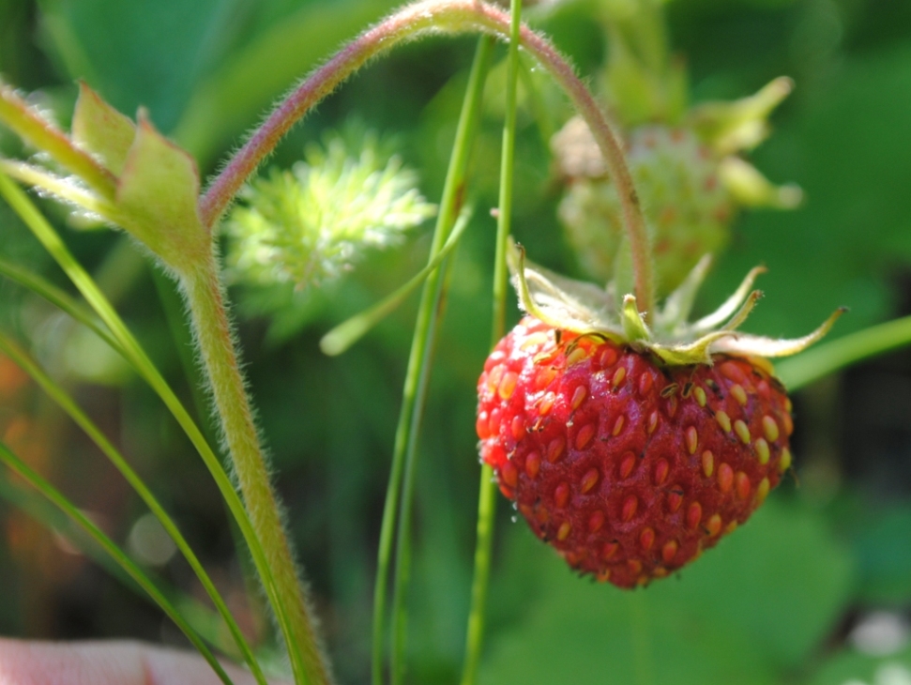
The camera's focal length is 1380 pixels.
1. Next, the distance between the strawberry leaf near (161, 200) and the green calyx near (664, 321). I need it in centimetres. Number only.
2.5
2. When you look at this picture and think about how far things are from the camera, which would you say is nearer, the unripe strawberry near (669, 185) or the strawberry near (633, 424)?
strawberry
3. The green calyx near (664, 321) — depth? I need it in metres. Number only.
0.065
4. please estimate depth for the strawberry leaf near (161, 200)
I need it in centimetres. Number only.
5.2
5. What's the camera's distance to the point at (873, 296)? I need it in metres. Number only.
0.102
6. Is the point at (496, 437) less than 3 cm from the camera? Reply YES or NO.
NO.
